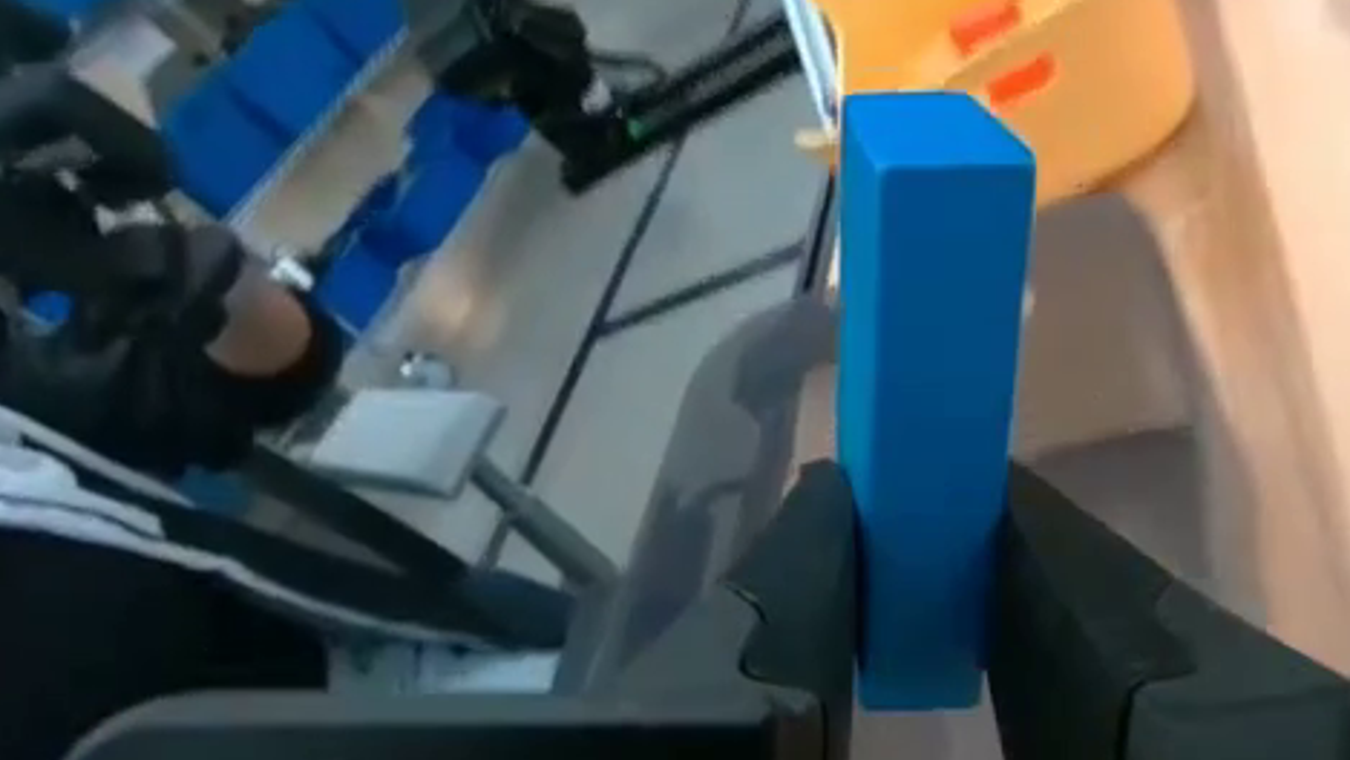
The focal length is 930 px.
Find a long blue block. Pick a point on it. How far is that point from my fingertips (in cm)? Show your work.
Where the fingertips would meet: pixel (899, 498), depth ~ 10.9 cm
Long blue block: pixel (936, 168), depth ~ 7.6 cm
Ahead = object depth - fingertip depth = 7.6 - 10.9 = -3.3 cm
Right of the fingertips ~ 0.0 cm
Down from the fingertips ~ -3.2 cm
Total distance = sqrt(ahead**2 + right**2 + down**2) = sqrt((-3.3)**2 + 0.0**2 + (-3.2)**2) = 4.6 cm
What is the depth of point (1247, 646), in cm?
6.3
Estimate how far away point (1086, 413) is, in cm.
26.4
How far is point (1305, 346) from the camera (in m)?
0.251
